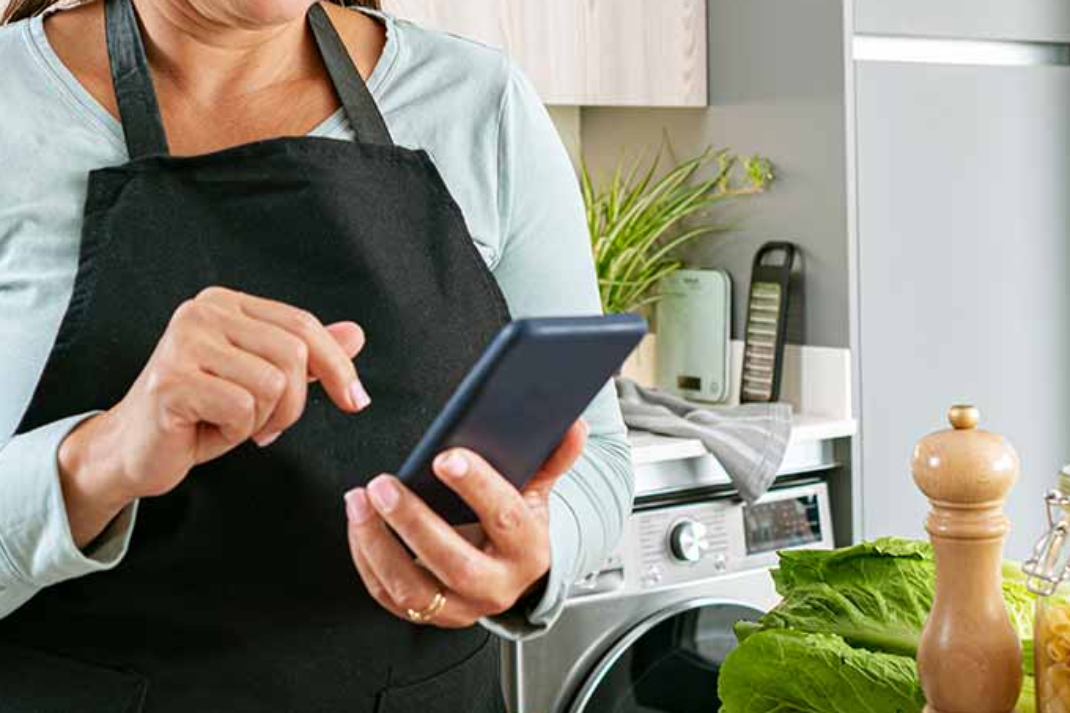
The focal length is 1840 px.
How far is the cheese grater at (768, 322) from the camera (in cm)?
298.4
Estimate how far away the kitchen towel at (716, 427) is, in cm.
271.3
